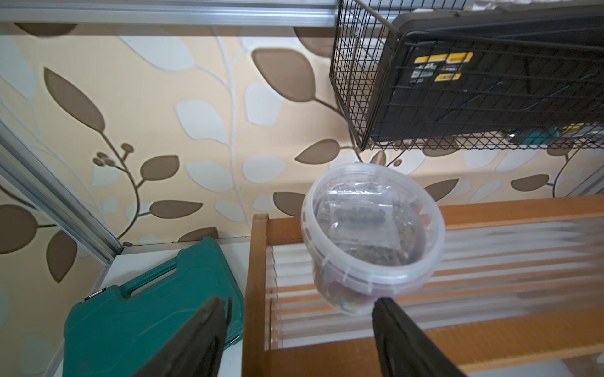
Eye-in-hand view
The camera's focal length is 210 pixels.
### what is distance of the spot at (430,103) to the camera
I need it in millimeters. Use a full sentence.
Relative to the camera, the spot at (430,103) sits at a depth of 166 millimeters.

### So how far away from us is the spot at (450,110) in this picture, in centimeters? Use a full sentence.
The distance between the lens and the spot at (450,110) is 17.4 centimeters.

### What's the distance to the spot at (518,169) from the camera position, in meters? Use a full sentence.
Looking through the camera, the spot at (518,169) is about 0.491 meters away.

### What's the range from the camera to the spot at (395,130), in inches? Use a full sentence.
The spot at (395,130) is at a depth of 7.2 inches.

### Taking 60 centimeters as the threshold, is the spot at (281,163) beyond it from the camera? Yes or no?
No

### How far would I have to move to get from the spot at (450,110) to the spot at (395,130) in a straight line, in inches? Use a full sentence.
A string stretched from the spot at (450,110) to the spot at (395,130) would measure 1.7 inches.

